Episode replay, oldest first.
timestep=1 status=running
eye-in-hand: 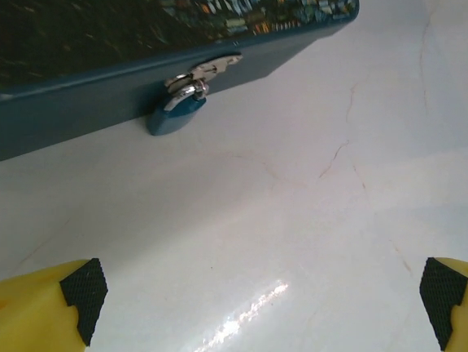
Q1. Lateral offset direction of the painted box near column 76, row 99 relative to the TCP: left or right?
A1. left

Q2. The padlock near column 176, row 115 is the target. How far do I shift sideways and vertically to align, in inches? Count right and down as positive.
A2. -1.5, -1.0

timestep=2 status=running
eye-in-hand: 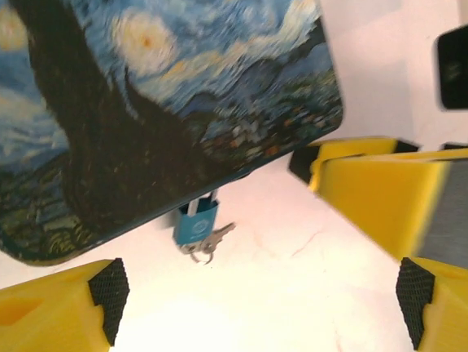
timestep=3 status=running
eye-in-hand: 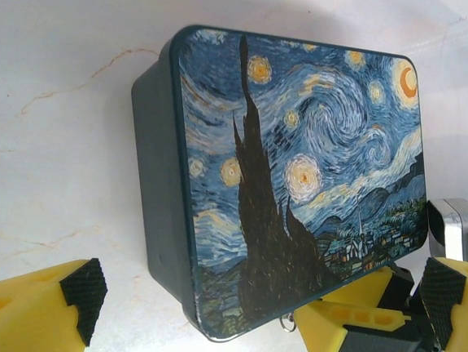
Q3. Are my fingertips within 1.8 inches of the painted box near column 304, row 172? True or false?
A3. false

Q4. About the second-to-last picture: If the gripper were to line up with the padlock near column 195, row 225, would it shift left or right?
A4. left

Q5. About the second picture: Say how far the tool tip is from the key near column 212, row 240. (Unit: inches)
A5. 4.9

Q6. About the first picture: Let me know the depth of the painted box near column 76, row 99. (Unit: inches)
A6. 3.5

